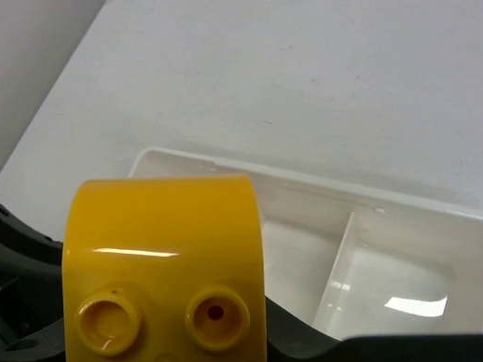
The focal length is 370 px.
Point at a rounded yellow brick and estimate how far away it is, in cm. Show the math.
Position in the image: (165, 234)
Opposite edges: (64, 317), (266, 310)
Apparent size = √((266 − 64)² + (317 − 310)²) = 202 px
True size ≈ 4.0 cm
Depth = focal length × true size ÷ apparent size = 370 × 4.0 ÷ 202 = 7.3 cm
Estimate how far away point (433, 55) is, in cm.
34.6
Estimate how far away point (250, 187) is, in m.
0.082
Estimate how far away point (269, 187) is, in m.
0.294
